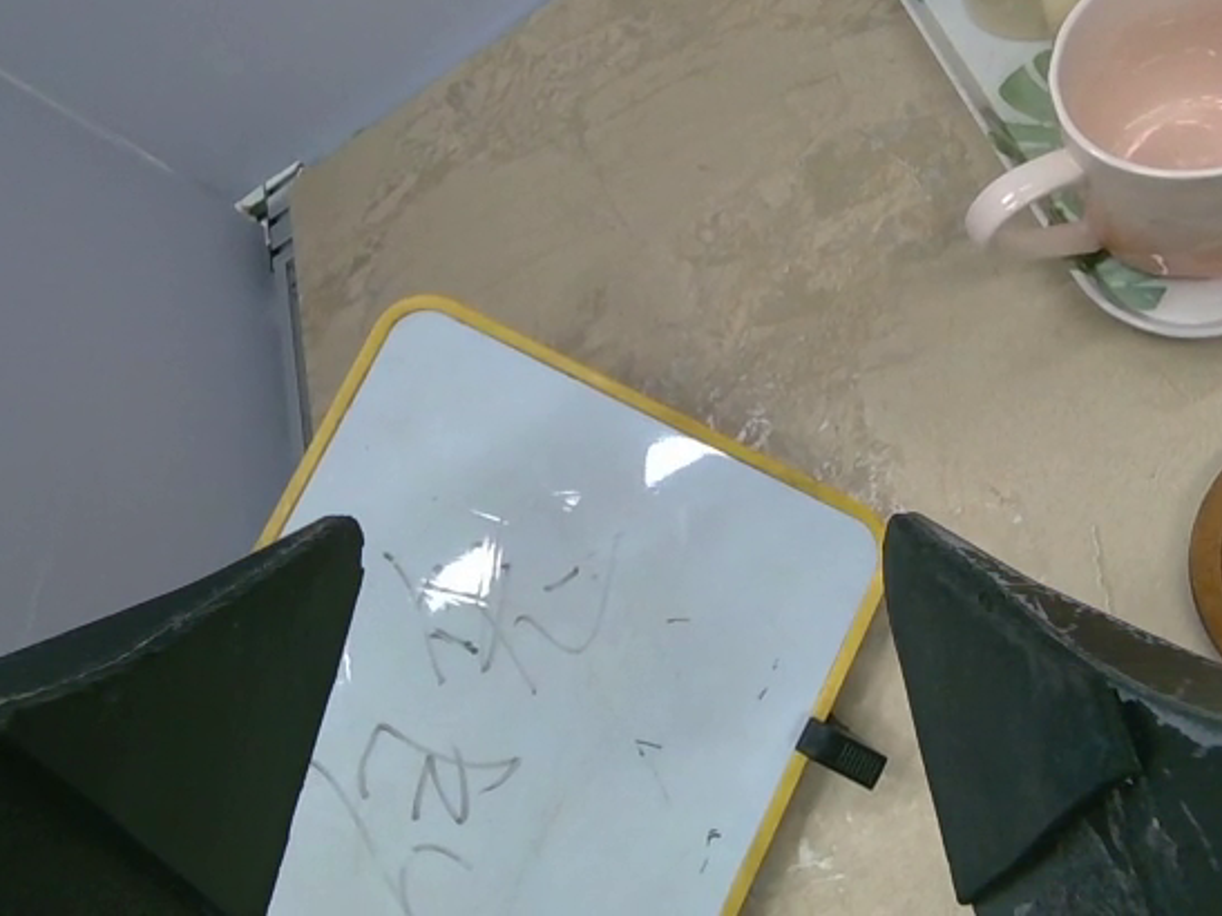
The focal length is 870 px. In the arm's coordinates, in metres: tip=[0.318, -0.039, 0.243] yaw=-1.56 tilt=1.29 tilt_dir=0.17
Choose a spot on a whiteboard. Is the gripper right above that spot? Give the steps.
Whiteboard: at (608, 619)
Spot straight below the gripper: (911, 666)
Error right in the picture ≈ -0.092 m
Error up in the picture ≈ 0.014 m
Picture right, in the arm's axes = (cos(yaw), sin(yaw)) = (cos(-1.56), sin(-1.56)) = (0.011, -1.000)
Picture up, in the arm's axes = (-sin(yaw), cos(yaw)) = (1.000, 0.011)
Move = error right × picture right + error up × picture up = -0.092 × (0.011, -1.000) + 0.014 × (1.000, 0.011) = (0.013, 0.092) m
Target = tip + move = (0.318, -0.039) + (0.013, 0.092) = (0.331, 0.053) m
Distance to move = √(0.013² + 0.092²) = 0.093 m
Lined up (within 0.02 m)? 0.093 ≥ 0.02, so no
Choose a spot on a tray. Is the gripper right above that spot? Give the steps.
Tray: at (1001, 77)
Spot straight below the gripper: (911, 666)
Error right in the picture ≈ 0.073 m
Error up in the picture ≈ 0.249 m
Picture right, in the arm's axes = (cos(yaw), sin(yaw)) = (cos(-1.56), sin(-1.56)) = (0.011, -1.000)
Picture up, in the arm's axes = (-sin(yaw), cos(yaw)) = (1.000, 0.011)
Move = error right × picture right + error up × picture up = 0.073 × (0.011, -1.000) + 0.249 × (1.000, 0.011) = (0.250, -0.070) m
Target = tip + move = (0.318, -0.039) + (0.250, -0.070) = (0.568, -0.109) m
Distance to move = √(0.250² + (-0.070)²) = 0.260 m
Lined up (within 0.02 m)? 0.260 ≥ 0.02, so no
